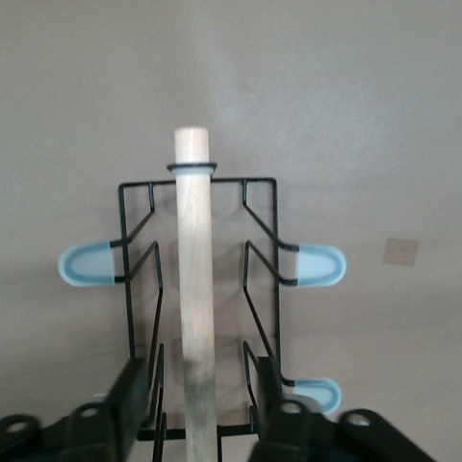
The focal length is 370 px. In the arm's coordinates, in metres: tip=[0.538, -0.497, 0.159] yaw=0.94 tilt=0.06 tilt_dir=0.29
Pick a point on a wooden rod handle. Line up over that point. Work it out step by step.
Wooden rod handle: at (195, 289)
Spot straight below the gripper: (201, 376)
Gap right in the picture ≈ -0.001 m
Gap up in the picture ≈ 0.040 m
Picture right, in the arm's axes = (cos(yaw), sin(yaw)) = (cos(0.94), sin(0.94)) = (0.590, 0.808)
Picture up, in the arm's axes = (-sin(yaw), cos(yaw)) = (-0.808, 0.590)
Move = gap right * picture right + gap up * picture up = -0.001 * (0.590, 0.808) + 0.040 * (-0.808, 0.590) = (-0.033, 0.023) m
Target = tip + move = (0.538, -0.497) + (-0.033, 0.023) = (0.505, -0.474) m
Distance to move = sqrt((-0.033)^2 + 0.023^2) = 0.040 m
Lined up to begin with (within 0.02 m)? 0.040 >= 0.02, so no
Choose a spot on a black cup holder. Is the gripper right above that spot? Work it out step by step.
Black cup holder: at (128, 294)
Spot straight below the gripper: (201, 376)
Gap right in the picture ≈ -0.065 m
Gap up in the picture ≈ -0.007 m, ignoring height (the point only appears above the landing spot because of the viewpoint)
Picture right, in the arm's axes = (cos(yaw), sin(yaw)) = (cos(0.94), sin(0.94)) = (0.590, 0.808)
Picture up, in the arm's axes = (-sin(yaw), cos(yaw)) = (-0.808, 0.590)
Move = gap right * picture right + gap up * picture up = -0.065 * (0.590, 0.808) + (-0.007) * (-0.808, 0.590) = (-0.033, -0.057) m
Target = tip + move = (0.538, -0.497) + (-0.033, -0.057) = (0.505, -0.554) m
Distance to move = sqrt((-0.033)^2 + (-0.057)^2) = 0.066 m
Lined up (within 0.02 m)? 0.066 >= 0.02, so no
